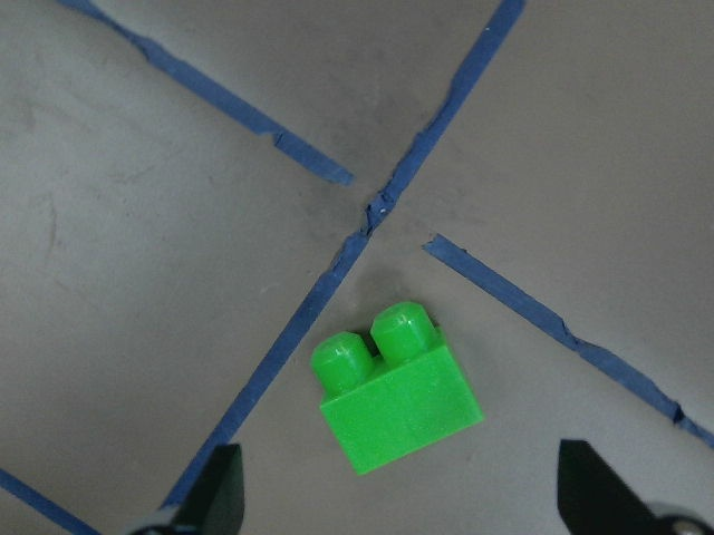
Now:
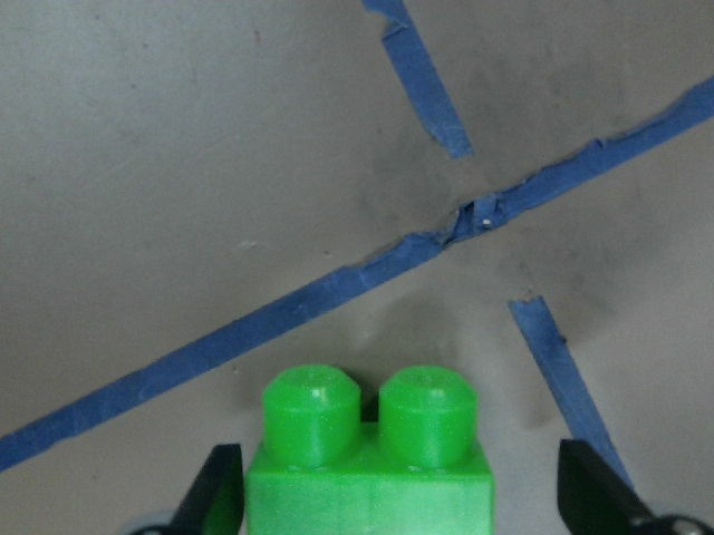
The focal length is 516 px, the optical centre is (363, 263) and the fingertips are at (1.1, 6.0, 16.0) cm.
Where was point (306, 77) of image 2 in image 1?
[247, 186]
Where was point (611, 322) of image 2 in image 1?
[486, 227]
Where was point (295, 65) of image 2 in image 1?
[238, 183]
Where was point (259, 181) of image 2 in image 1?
[252, 253]
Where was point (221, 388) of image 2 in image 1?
[292, 374]
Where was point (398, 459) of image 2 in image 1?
[393, 360]
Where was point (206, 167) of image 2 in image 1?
[222, 260]
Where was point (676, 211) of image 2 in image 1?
[486, 147]
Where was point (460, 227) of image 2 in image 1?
[371, 220]
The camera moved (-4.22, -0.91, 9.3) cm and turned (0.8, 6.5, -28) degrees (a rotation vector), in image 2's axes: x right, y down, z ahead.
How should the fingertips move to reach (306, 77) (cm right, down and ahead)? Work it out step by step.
Same point in image 1: (247, 186)
Lens distortion: small
With the camera's turn undone = (247, 186) rotated by (-0.8, -6.5, 28) degrees = (236, 130)
Parallax in x = 236 - 306 = -70 px
Pixels from centre = 236 - 363 = -127 px
Depth = (focal length * move right - pixels from centre * move ahead) / parallax = (516 * (-4.22) - (-127) * 9.3) / (-70) = (-2177.52 - (-1181.1)) / (-70) = -996.42 / (-70) = 14.2 cm
Right of the camera = (x - centre x) * depth / focal length = (306 - 363) * 14.2 / 516 = -1.6 cm
Down from the camera = (y - centre y) * depth / focal length = (77 - 263) * 14.2 / 516 = -5.1 cm
From the fingertips = (right, down, depth) - fingertips = (-1.6, -5.1, 14.2) - (1.1, 6.0, 16.0) = (-2.7, -11.1, -1.8) cm
If I closed now, would that point be between the fingertips? no
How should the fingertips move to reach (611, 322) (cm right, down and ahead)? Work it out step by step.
Same point in image 1: (486, 227)
Lens distortion: small
With the camera's turn undone = (486, 227) rotated by (-0.8, -6.5, 28) degrees = (428, 281)
Parallax in x = 428 - 611 = -183 px
Pixels from centre = 428 - 363 = 65 px
Depth = (focal length * move right - pixels from centre * move ahead) / parallax = (516 * (-4.22) - 65 * 9.3) / (-183) = (-2177.52 - 604.5) / (-183) = -2782.02 / (-183) = 15.2 cm
Right of the camera = (x - centre x) * depth / focal length = (611 - 363) * 15.2 / 516 = 7.3 cm
Down from the camera = (y - centre y) * depth / focal length = (322 - 263) * 15.2 / 516 = 1.7 cm
From the fingertips = (right, down, depth) - fingertips = (7.3, 1.7, 15.2) - (1.1, 6.0, 16.0) = (6.2, -4.3, -0.8) cm
If I closed now, would that point be between the fingertips? no
